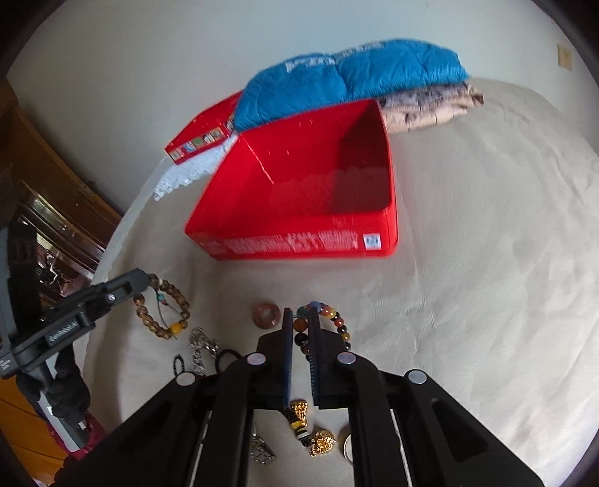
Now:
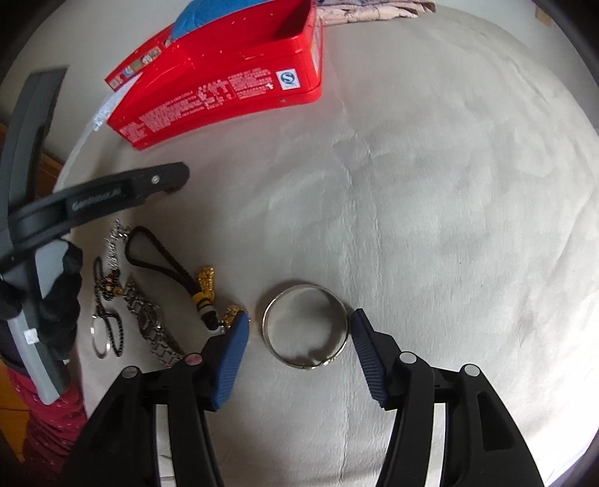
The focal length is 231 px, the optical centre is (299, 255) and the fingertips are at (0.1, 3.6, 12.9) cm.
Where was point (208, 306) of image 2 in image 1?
[304, 432]
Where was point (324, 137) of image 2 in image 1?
[400, 303]
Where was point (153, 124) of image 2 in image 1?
[236, 247]
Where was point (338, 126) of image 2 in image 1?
[411, 291]
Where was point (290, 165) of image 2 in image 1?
[372, 330]
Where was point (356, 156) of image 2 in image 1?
[423, 324]
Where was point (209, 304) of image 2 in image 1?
[305, 430]
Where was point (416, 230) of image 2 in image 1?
[457, 385]
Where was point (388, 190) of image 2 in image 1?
[443, 357]
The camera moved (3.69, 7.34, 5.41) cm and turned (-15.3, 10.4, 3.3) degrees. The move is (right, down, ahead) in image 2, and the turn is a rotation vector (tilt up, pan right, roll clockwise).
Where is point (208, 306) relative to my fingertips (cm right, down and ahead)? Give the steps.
Match in image 1: (304, 432)
Lens distortion: too large to triangulate
Depth by eye ≈ 13.1 cm
Right of the camera ≈ -5.6 cm
Down from the camera ≈ 3.1 cm
Offset = (right, down, depth) - fingertips = (-5.6, 3.1, 13.1) - (0.1, 3.6, 12.9) = (-5.7, -0.5, 0.2) cm
Between the fingers? no
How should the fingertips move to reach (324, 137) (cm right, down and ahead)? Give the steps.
Match in image 1: (400, 303)
Lens distortion: too large to triangulate
Depth by eye ≈ 15.6 cm
Right of the camera ≈ 1.9 cm
Down from the camera ≈ -8.8 cm
Offset = (right, down, depth) - fingertips = (1.9, -8.8, 15.6) - (0.1, 3.6, 12.9) = (1.8, -12.4, 2.7) cm
Between the fingers? no
